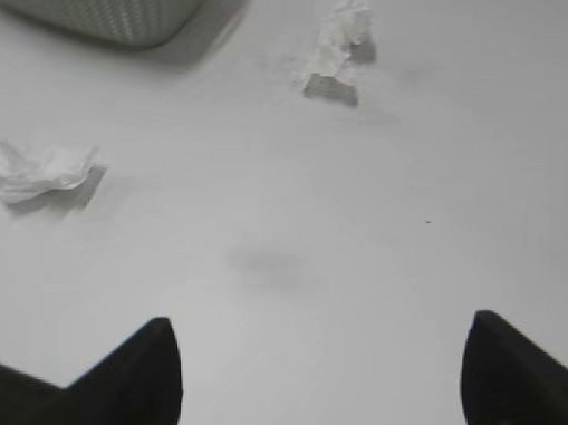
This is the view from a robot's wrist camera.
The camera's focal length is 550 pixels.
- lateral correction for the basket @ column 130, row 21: Left.
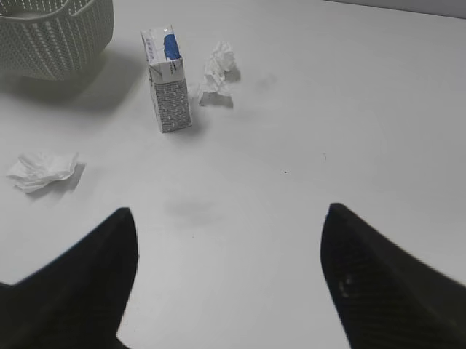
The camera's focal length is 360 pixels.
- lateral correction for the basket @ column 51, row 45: Left.
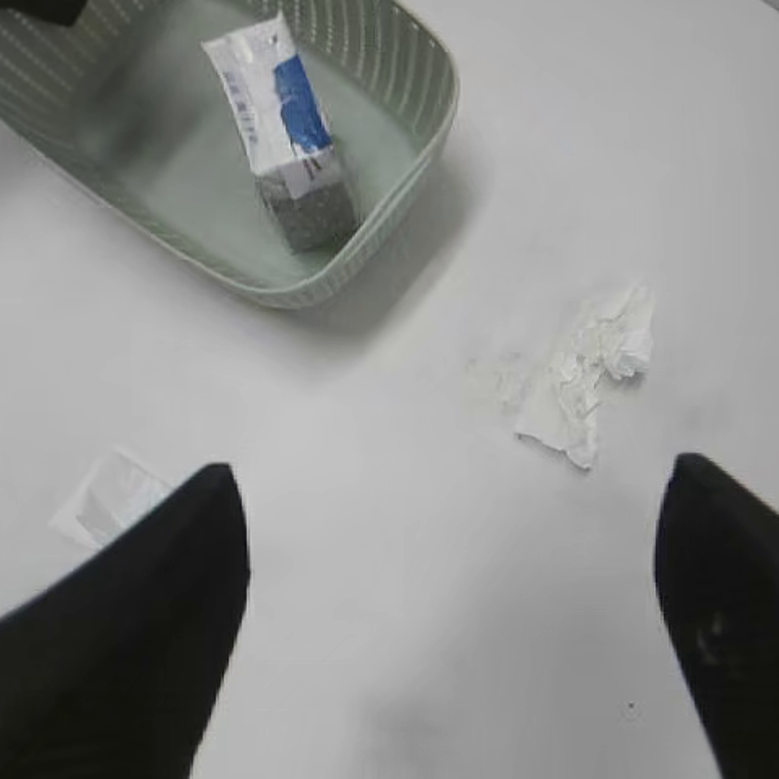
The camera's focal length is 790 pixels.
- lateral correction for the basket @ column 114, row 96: Left.
